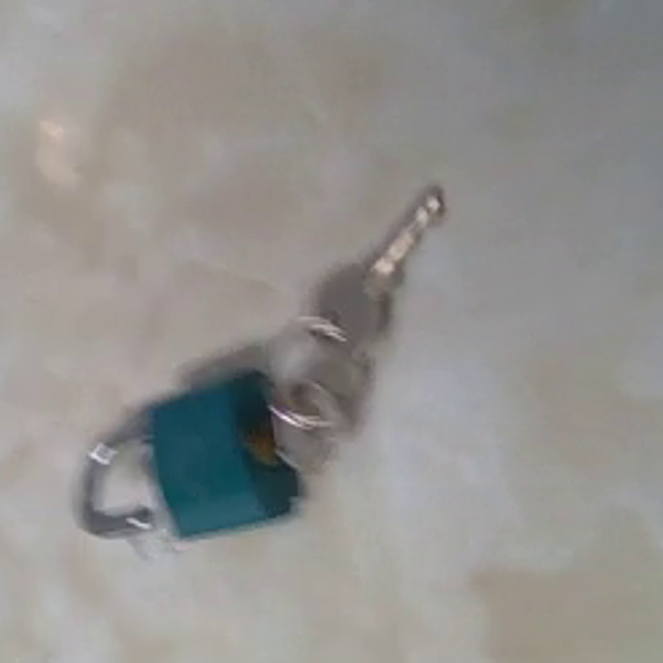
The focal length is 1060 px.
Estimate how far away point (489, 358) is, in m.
0.142
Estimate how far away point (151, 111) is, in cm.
18.7
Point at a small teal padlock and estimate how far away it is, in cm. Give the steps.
Location: (224, 476)
Endpoints: (160, 404), (201, 534)
Span in the image = sqrt((201 - 160)^2 + (534 - 404)^2) = 136 px
Real span ≈ 2.3 cm
Distance = focal length * real span / span in the image = 1060 * 2.3 / 136 = 17.9 cm
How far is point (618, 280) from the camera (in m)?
0.127
